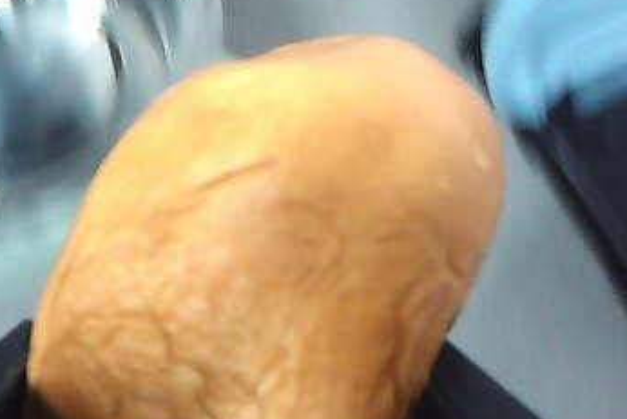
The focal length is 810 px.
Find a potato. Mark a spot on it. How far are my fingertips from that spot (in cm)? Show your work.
Where the fingertips would meet: pixel (213, 340), depth ≈ 12.3 cm
Potato: pixel (265, 294), depth ≈ 8.1 cm
Forward = object depth - fingertip depth = 8.1 - 12.3 = -4.2 cm
Right of the fingertips ≈ 0.5 cm
Down from the fingertips ≈ -1.5 cm
Total distance = sqrt(forward^2 + right^2 + down^2) = sqrt((-4.2)^2 + 0.5^2 + (-1.5)^2) = 4.5 cm
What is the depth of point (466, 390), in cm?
9.3
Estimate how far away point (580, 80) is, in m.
0.50
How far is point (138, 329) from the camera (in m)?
0.08
